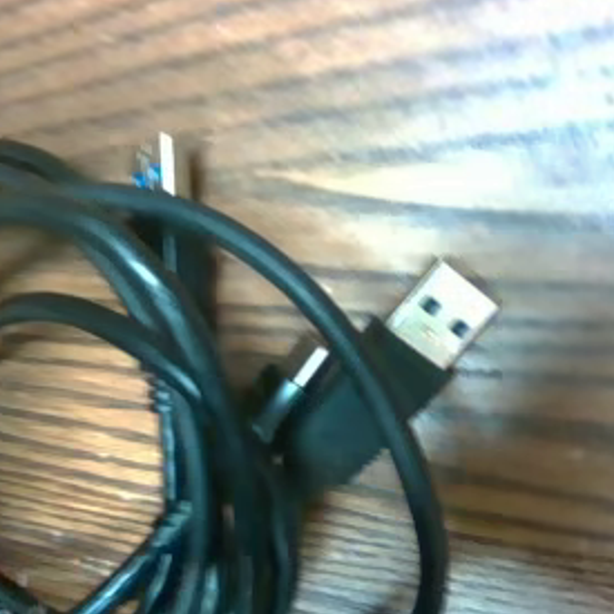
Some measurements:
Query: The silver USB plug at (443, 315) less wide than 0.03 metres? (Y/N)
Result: Y.
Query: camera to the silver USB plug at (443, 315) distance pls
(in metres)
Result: Roughly 0.115 metres.
